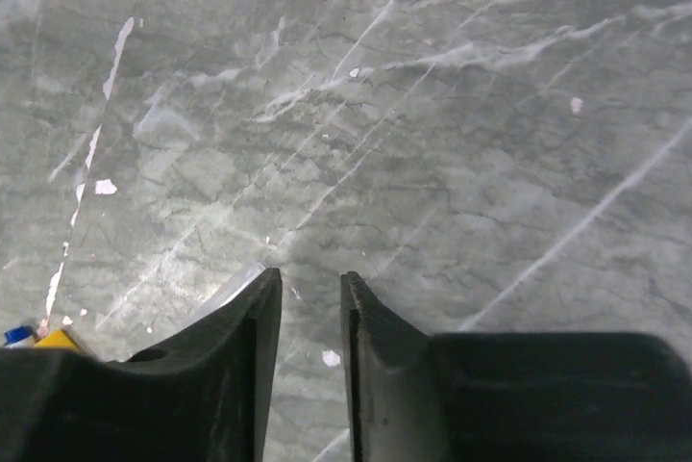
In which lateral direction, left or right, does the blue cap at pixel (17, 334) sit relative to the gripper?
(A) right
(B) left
B

